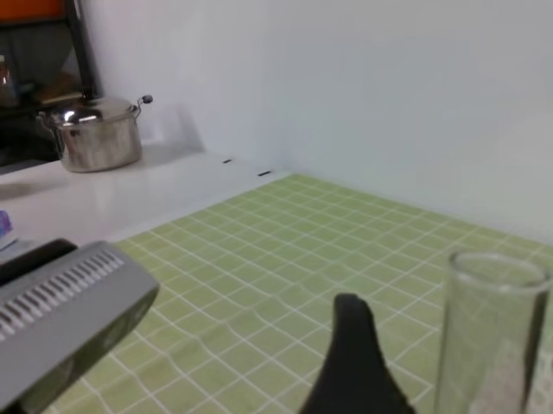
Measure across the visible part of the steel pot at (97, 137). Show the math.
Actual size ≈ 17.8 cm
Edges: (96, 99), (101, 170)
Size in the image = √((101 - 96)² + (170 - 99)²) = 71 px
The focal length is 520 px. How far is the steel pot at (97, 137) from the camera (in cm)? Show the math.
Distance from the camera = focal length · actual size / size in the image = 520 · 17.8 / 71 = 130.4 cm
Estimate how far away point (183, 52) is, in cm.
129.2
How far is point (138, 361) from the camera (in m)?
0.574
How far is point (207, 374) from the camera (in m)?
0.545
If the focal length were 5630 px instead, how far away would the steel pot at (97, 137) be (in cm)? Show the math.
Distance from the camera = focal length · actual size / size in the image = 5630 · 17.8 / 71 = 1411.5 cm
